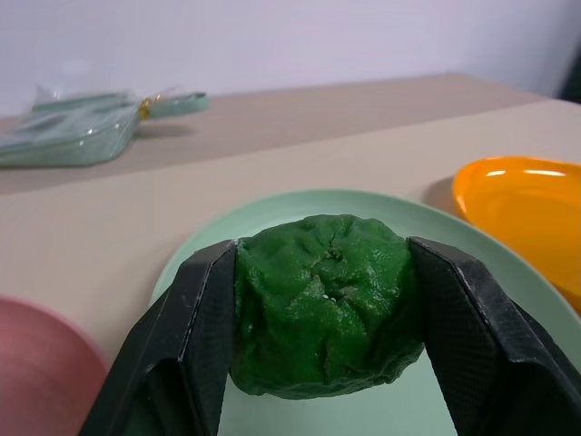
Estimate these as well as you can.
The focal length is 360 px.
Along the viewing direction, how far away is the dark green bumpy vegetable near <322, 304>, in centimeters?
It's about 8.1 centimeters away.
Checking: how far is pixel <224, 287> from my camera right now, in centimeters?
Close to 8.3 centimeters.
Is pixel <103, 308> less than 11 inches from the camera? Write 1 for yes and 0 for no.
1
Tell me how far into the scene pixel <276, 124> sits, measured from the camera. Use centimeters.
42.2 centimeters from the camera.
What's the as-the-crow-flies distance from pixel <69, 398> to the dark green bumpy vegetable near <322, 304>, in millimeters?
Just about 115 millimeters.
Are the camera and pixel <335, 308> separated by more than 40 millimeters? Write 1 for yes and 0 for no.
1
